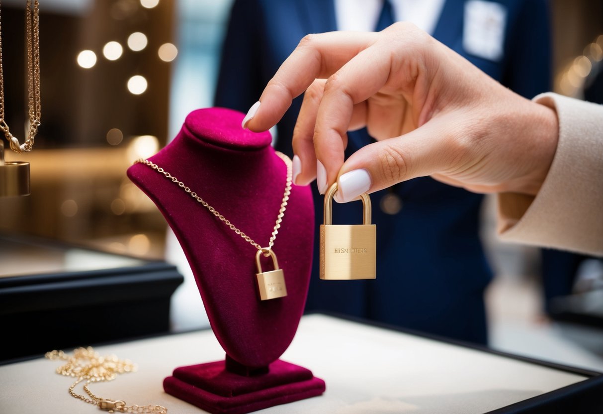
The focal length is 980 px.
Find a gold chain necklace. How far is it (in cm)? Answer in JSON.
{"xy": [265, 277], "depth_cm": 47.7}
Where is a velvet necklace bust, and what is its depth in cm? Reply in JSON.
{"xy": [249, 209], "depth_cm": 49.4}
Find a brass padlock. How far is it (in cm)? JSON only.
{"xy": [347, 245], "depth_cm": 45.2}
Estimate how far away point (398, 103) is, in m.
0.545
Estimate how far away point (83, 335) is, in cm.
58.0
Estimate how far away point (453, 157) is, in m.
0.485
